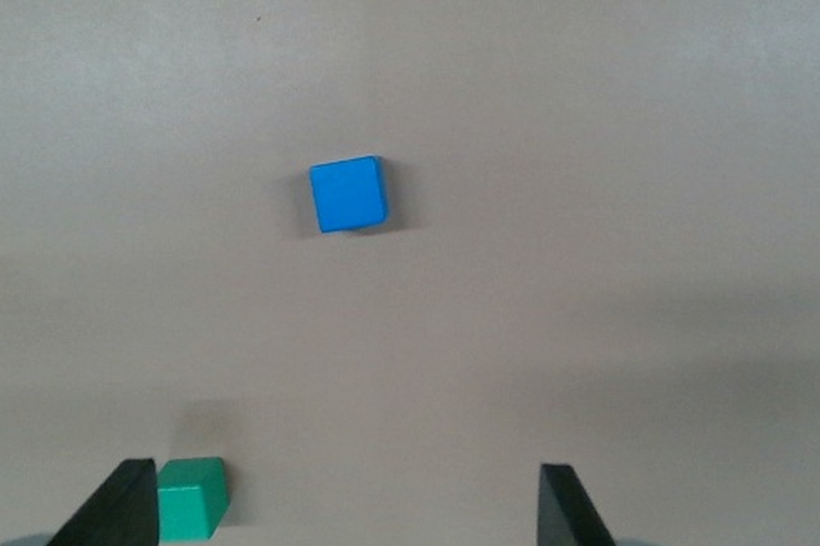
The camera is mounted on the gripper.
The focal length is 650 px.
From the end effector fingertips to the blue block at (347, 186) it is 32.5 cm.
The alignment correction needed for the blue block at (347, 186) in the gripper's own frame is 2.3 cm to the left and 6.5 cm up.
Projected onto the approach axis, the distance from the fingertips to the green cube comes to 34.2 cm.
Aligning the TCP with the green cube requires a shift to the left.
